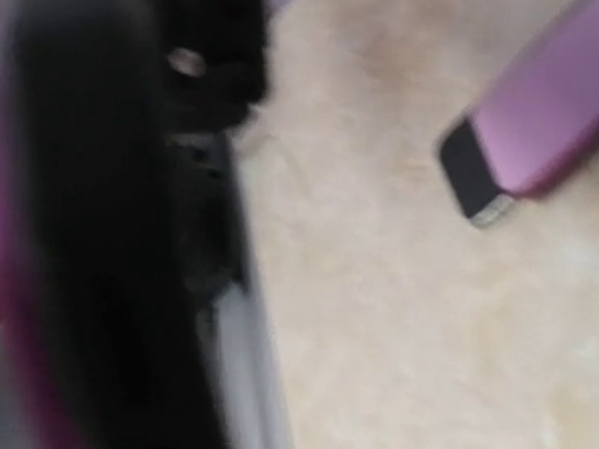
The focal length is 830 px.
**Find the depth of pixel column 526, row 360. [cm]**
30.6 cm

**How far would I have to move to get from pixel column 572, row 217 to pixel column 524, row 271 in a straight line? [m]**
0.029 m

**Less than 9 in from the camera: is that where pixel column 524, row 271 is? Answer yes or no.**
No

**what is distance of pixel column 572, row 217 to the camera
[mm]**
325 mm

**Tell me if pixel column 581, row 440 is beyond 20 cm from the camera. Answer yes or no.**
Yes

